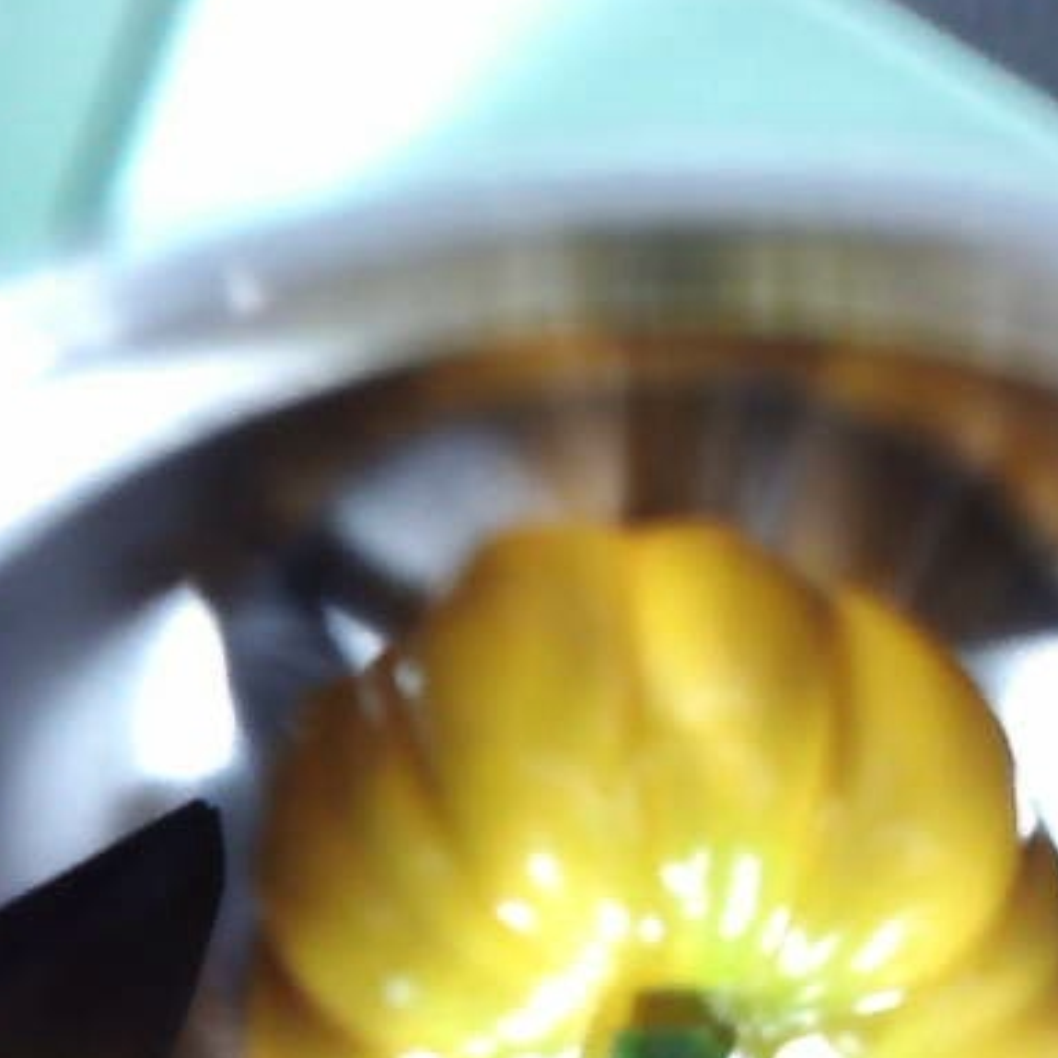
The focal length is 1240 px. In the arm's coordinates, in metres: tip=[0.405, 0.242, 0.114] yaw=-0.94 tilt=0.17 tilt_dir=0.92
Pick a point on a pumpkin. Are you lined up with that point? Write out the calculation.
Pumpkin: pixel (672, 849)
Going straight down, the gripper lands at: (661, 839)
Offset right in the picture ≈ 0.002 m
Offset up in the picture ≈ 0.012 m
Picture right, in the arm's axes = (cos(yaw), sin(yaw)) = (cos(-0.94), sin(-0.94)) = (0.590, -0.808)
Picture up, in the arm's axes = (-sin(yaw), cos(yaw)) = (0.808, 0.590)
Move = offset right × picture right + offset up × picture up = 0.002 × (0.590, -0.808) + 0.012 × (0.808, 0.590) = (0.011, 0.005) m
New position = tip + move = (0.405, 0.242) + (0.011, 0.005) = (0.416, 0.247) m
Length of the move = √(0.011² + 0.005²) = 0.012 m
Lined up (within 0.02 m)? 0.012 < 0.02, so yes
